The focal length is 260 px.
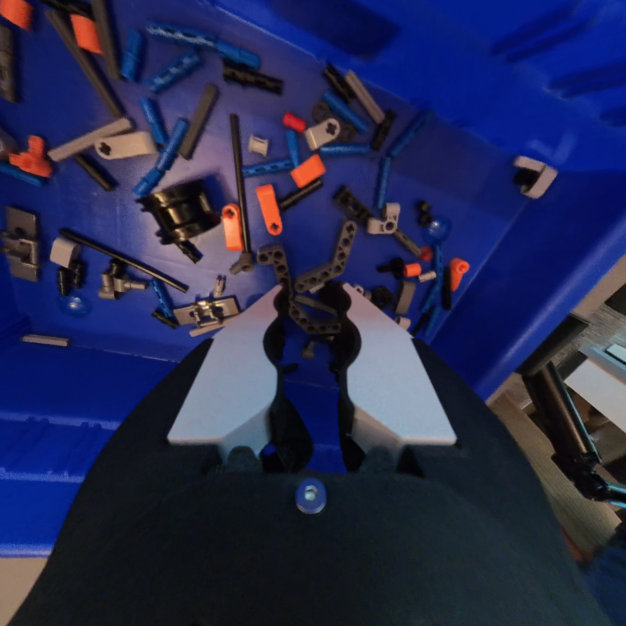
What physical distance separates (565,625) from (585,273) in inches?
5.44

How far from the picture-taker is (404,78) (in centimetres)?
10.3

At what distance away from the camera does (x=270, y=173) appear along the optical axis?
0.427ft

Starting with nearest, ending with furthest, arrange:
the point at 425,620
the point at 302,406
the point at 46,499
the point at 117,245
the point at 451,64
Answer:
the point at 425,620, the point at 451,64, the point at 46,499, the point at 117,245, the point at 302,406

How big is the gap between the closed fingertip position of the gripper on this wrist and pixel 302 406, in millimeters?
92

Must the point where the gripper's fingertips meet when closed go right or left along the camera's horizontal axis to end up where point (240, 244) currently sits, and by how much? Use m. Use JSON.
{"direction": "left", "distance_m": 0.039}

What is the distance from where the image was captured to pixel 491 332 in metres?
0.154

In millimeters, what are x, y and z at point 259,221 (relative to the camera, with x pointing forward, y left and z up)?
(141, 29, 49)

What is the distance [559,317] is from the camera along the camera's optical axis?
133 millimetres

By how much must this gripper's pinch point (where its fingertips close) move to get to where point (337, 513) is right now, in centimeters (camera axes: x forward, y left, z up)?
(-10.5, -0.4, -5.1)

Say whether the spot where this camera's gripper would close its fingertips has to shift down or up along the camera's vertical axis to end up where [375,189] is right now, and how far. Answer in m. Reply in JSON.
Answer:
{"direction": "up", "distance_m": 0.050}

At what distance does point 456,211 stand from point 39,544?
0.242 meters

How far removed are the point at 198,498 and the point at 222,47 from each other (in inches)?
5.74

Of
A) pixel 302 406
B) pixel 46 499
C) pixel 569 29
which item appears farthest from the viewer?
pixel 302 406

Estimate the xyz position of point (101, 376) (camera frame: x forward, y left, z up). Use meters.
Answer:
(0.158, 0.128, -0.038)

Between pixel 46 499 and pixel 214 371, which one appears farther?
pixel 46 499

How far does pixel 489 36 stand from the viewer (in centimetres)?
7.1

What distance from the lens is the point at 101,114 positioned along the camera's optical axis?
0.112 metres

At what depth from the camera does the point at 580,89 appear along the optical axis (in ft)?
0.257

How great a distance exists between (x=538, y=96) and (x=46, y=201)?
20.7 centimetres

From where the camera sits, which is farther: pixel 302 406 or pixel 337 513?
pixel 302 406

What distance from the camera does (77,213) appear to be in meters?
0.130

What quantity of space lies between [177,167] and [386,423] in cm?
14.0

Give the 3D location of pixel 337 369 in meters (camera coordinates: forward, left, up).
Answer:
(0.197, -0.018, -0.043)

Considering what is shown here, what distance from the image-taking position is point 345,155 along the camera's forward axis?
126 millimetres

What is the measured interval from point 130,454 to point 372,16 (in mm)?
135
